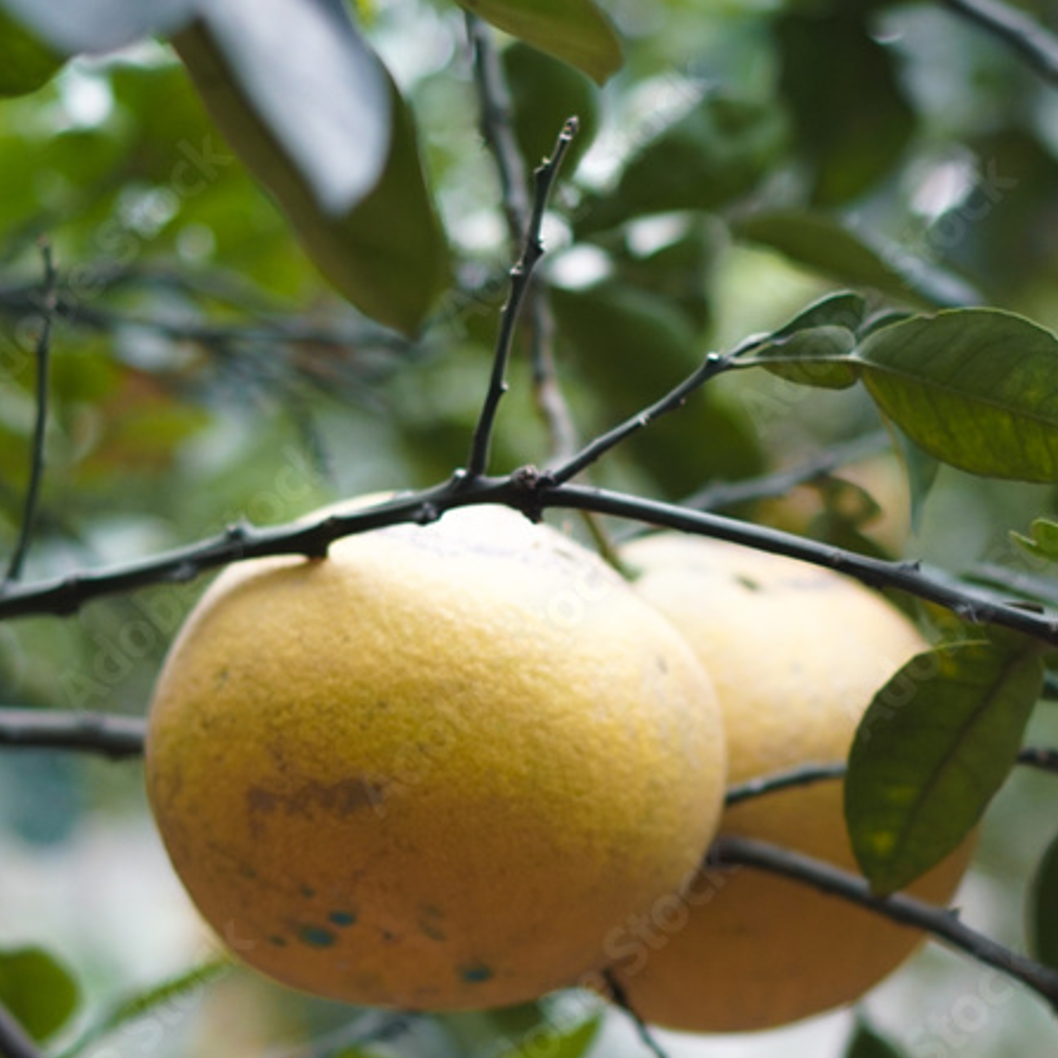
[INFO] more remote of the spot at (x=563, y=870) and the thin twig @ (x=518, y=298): the spot at (x=563, y=870)
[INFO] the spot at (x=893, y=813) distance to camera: 0.616 m
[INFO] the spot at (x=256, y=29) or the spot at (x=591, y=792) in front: the spot at (x=256, y=29)
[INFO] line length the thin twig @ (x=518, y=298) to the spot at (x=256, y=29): 0.111 m
